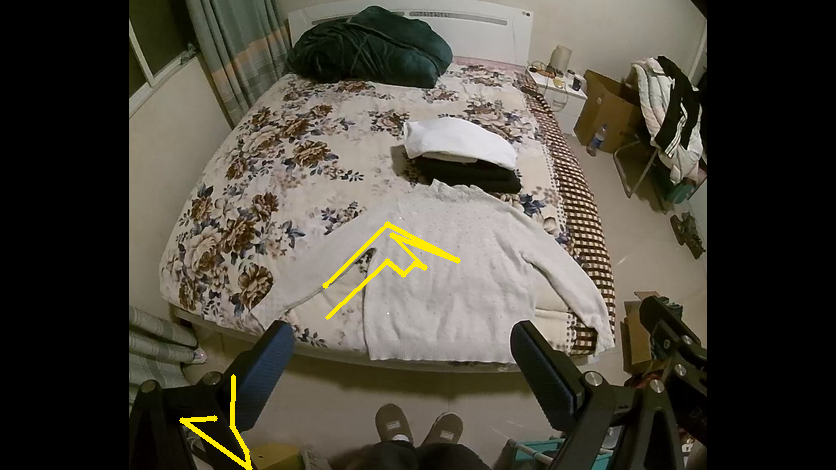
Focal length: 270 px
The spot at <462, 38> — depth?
Roughly 150.1 cm from the viewpoint.
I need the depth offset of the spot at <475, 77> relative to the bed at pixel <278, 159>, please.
Looks like 46.0 cm.
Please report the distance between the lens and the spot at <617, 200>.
Roughly 156.9 cm.
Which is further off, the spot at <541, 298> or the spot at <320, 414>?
I think the spot at <320, 414>.
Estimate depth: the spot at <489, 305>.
Roughly 67.3 cm.
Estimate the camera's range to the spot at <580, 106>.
That's 156.4 cm.
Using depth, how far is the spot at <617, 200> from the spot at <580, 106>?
My estimate is 75.7 cm.
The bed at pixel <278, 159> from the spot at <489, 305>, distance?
Best guess: 94.3 cm.
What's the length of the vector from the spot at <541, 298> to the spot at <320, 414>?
96.1 cm or so.
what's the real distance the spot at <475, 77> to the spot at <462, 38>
That's roughly 45.9 cm.
